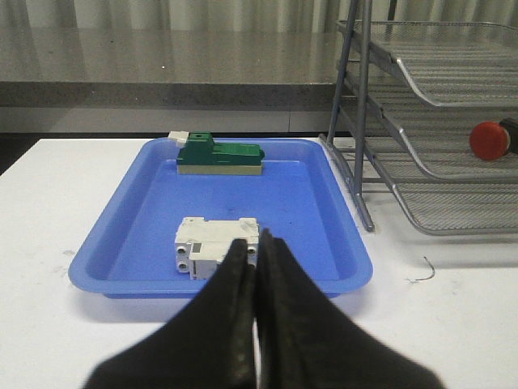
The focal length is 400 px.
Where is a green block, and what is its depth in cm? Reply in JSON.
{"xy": [202, 156], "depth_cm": 54.3}
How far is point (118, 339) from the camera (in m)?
0.308
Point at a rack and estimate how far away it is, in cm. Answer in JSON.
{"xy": [441, 79], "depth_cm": 43.3}
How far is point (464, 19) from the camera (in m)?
1.253
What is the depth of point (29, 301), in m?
0.342
